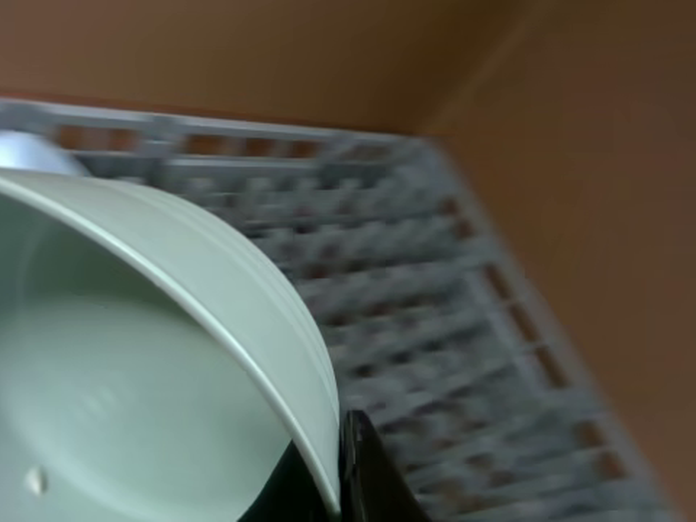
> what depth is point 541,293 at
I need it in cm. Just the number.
65.1
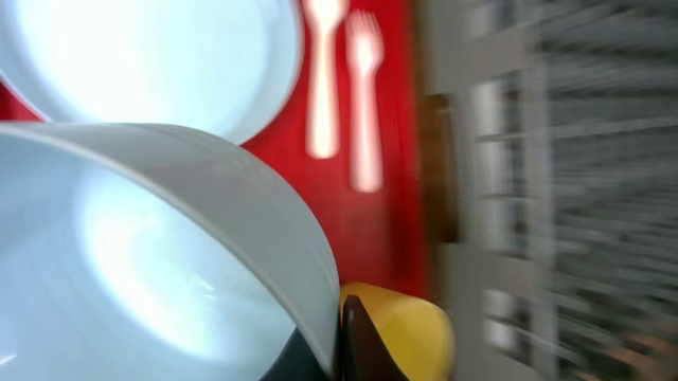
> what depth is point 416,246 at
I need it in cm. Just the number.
33.8
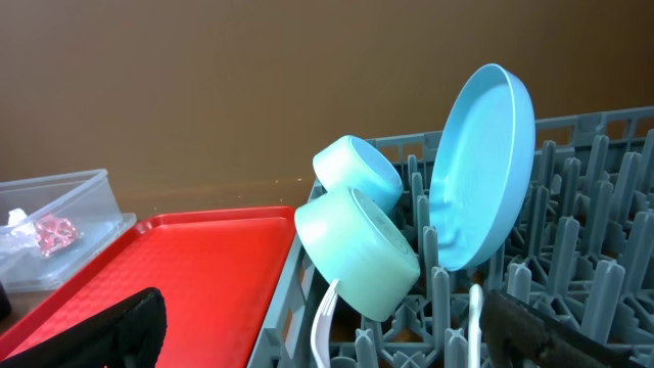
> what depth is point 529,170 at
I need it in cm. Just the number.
21.3
